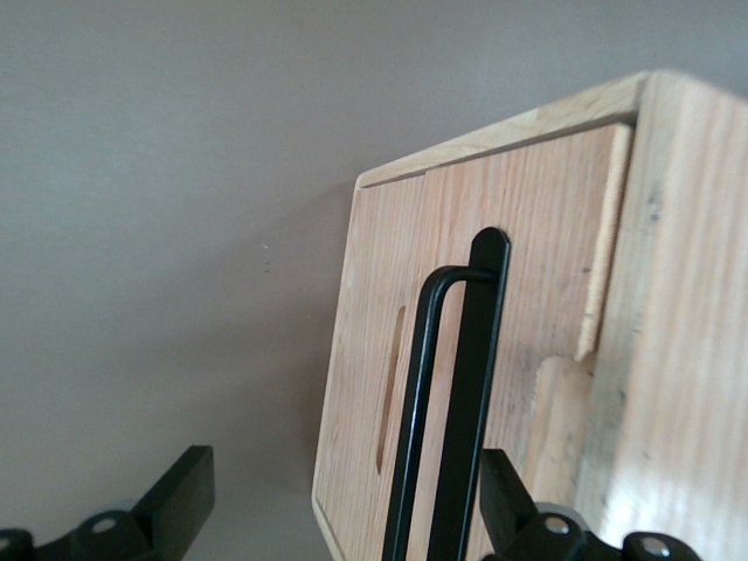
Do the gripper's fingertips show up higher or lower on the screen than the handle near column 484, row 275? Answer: In the photo, the gripper's fingertips appear lower than the handle near column 484, row 275.
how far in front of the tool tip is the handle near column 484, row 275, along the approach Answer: The handle near column 484, row 275 is 5.7 centimeters ahead.
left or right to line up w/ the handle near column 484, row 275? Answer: That's right.
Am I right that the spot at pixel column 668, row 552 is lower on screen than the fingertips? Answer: Yes.
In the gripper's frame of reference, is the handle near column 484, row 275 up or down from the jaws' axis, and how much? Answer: The gripper should go 4.9 centimeters up.
